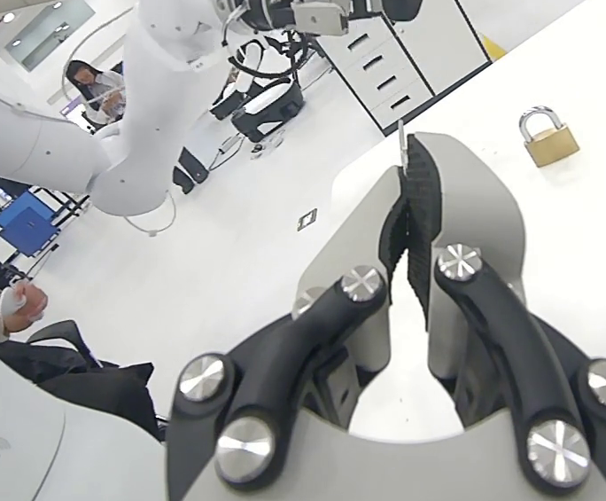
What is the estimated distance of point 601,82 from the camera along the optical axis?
38.7cm

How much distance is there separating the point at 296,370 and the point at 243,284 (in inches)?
90.67

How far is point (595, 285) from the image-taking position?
273 mm

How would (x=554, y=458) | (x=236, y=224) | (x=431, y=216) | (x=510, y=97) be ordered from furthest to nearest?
1. (x=236, y=224)
2. (x=510, y=97)
3. (x=431, y=216)
4. (x=554, y=458)

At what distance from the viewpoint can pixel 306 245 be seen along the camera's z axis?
2.203 m

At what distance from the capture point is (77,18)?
540.9 cm

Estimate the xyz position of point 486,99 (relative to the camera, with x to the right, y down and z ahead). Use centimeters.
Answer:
(25.6, -20.6, 53.3)

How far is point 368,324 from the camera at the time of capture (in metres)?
0.084

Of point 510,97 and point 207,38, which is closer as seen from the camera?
point 207,38

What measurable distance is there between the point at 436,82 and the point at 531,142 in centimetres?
179.9

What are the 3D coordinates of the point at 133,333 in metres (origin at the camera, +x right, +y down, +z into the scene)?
(-0.981, 0.476, 2.851)

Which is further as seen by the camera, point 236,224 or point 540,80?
point 236,224

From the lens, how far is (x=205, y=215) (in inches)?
139.24

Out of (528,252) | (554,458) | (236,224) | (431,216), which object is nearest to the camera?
(554,458)

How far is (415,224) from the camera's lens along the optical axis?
0.109 metres

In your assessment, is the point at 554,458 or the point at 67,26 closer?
the point at 554,458

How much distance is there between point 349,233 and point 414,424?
264 millimetres

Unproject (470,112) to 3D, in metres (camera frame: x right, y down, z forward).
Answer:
(0.235, -0.190, 0.543)

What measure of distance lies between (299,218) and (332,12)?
7.036ft

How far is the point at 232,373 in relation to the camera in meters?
0.082

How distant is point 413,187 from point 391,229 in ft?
0.050

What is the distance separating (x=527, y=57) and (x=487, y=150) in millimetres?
199

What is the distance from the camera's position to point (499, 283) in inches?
3.01
